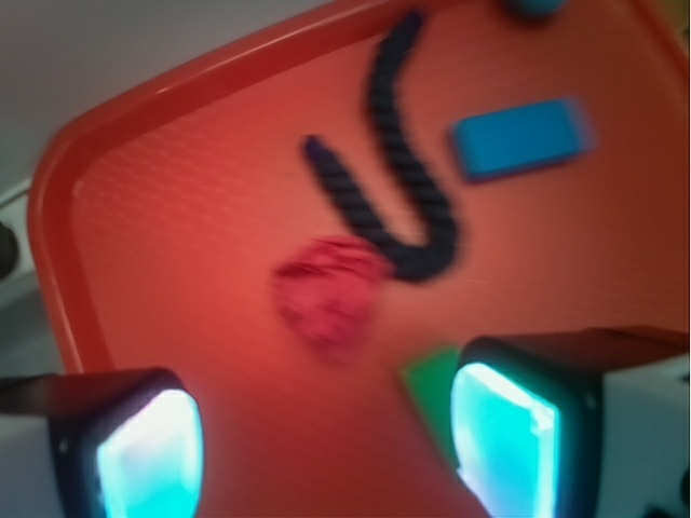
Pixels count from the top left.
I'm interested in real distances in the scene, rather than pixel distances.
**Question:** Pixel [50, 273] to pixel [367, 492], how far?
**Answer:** 20.3 cm

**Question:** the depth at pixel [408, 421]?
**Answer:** 17.4 cm

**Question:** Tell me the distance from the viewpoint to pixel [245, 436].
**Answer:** 18.0 cm

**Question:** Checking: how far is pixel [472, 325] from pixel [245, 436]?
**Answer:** 12.8 cm

